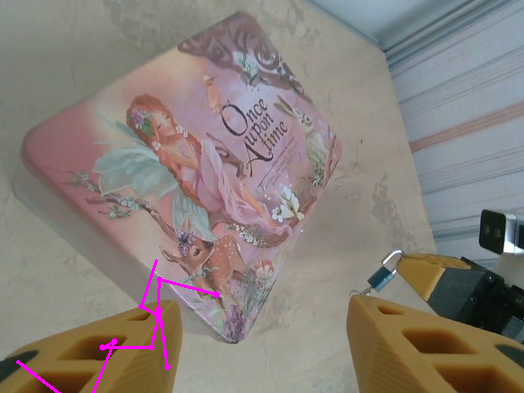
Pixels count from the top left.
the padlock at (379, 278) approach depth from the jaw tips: 7.4 inches
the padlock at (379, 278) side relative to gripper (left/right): right
